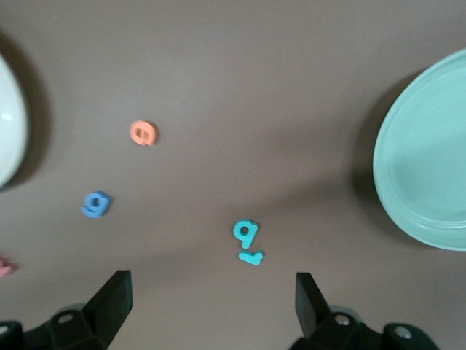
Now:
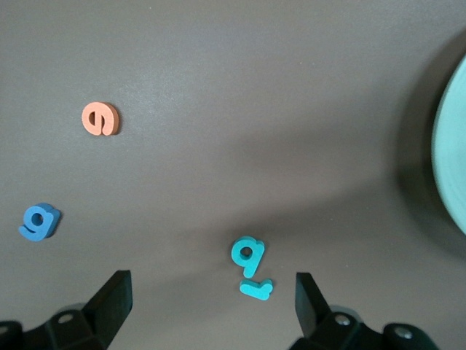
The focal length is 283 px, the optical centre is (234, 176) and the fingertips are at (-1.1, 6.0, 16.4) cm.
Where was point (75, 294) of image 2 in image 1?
[119, 257]
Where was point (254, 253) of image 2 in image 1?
[250, 231]
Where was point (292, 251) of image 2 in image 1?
[277, 231]
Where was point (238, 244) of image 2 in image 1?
[238, 224]
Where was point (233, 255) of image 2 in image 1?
[234, 232]
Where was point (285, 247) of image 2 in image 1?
[272, 227]
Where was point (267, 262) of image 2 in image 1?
[259, 238]
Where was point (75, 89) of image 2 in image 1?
[125, 110]
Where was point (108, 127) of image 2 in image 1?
[148, 138]
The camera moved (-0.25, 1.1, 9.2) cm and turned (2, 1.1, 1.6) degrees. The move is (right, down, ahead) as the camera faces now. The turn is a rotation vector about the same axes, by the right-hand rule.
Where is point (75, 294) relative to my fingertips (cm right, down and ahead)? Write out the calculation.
In image 1: (119, 257)
Lens distortion: small
With the camera's turn undone = (119, 257) rotated by (-2, -1.1, -1.6) degrees = (114, 272)
Parallax in x = 114 − 75 = 39 px
Pixels from centre = 114 − 234 = -120 px
Depth = (focal length × move right − pixels from centre × move ahead) / parallax = (283 × (-0.25) − (-120) × 9.2) / 39 = (-70.75 − (-1104)) / 39 = 1033.25 / 39 = 26.5 cm
Right of the camera ≈ -15.2 cm
Down from the camera ≈ 11.2 cm
From the fingertips = (right, down, depth) − fingertips = (-15.2, 11.2, 26.5) − (-1.1, 6.0, 16.4) = (-14.1, 5.2, 10.1) cm
Would the fingertips close on that exact spot? no
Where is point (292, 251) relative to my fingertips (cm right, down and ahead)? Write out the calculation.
In image 1: (277, 231)
Lens distortion: small
With the camera's turn undone = (277, 231) rotated by (-2, -1.1, -1.6) degrees = (273, 240)
Parallax in x = 273 − 292 = -19 px
Pixels from centre = 273 − 234 = 39 px
Depth = (focal length × move right − pixels from centre × move ahead) / parallax = (283 × (-0.25) − 39 × 9.2) / (-19) = (-70.75 − 358.8) / (-19) = -429.55 / (-19) = 22.6 cm
Right of the camera = (x − centre x) × depth / focal length = (292 − 234) × 22.6 / 283 = 4.6 cm
Down from the camera = (y − centre y) × depth / focal length = (251 − 176) × 22.6 / 283 = 6.0 cm
From the fingertips = (right, down, depth) − fingertips = (4.6, 6.0, 22.6) − (-1.1, 6.0, 16.4) = (5.7, 0.0, 6.2) cm
Would the fingertips close on that exact spot? no
